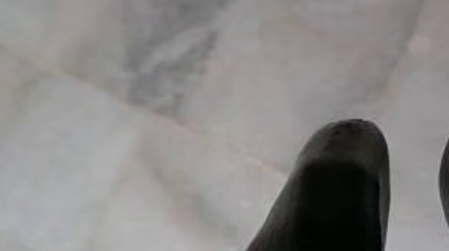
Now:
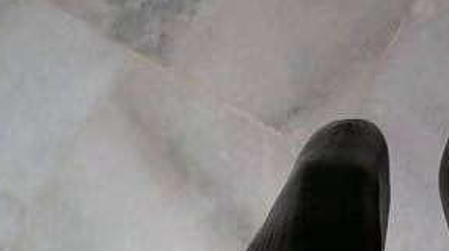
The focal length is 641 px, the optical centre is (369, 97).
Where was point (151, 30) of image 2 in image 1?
[166, 92]
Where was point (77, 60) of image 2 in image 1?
[101, 127]
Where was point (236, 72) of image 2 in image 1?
[249, 124]
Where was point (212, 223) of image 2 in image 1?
out of view
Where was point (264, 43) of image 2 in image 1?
[272, 93]
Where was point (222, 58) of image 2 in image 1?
[234, 112]
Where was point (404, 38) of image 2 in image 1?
[403, 75]
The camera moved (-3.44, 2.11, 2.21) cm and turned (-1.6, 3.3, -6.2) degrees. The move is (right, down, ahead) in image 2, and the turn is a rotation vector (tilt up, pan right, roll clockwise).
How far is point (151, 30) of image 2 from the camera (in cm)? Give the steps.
In image 1: (166, 92)
Lens distortion: small
Without the rotation = (166, 92) rotated by (1.6, -3.3, 6.2) degrees = (127, 49)
Parallax in x = 127 - 151 = -24 px
Pixels from centre = 127 - 369 = -242 px
Depth = (focal length * move right - pixels from centre * move ahead) / parallax = (641 * (-3.44) - (-242) * 2.21) / (-24) = (-2205.04 - (-534.82)) / (-24) = -1670.22 / (-24) = 69.6 cm
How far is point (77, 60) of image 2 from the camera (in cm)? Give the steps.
In image 1: (101, 127)
Lens distortion: small
Without the rotation = (101, 127) rotated by (1.6, -3.3, 6.2) degrees = (56, 78)
Parallax in x = 56 - 77 = -21 px
Pixels from centre = 56 - 369 = -313 px
Depth = (focal length * move right - pixels from centre * move ahead) / parallax = (641 * (-3.44) - (-313) * 2.21) / (-21) = (-2205.04 - (-691.73)) / (-21) = -1513.31 / (-21) = 72.1 cm
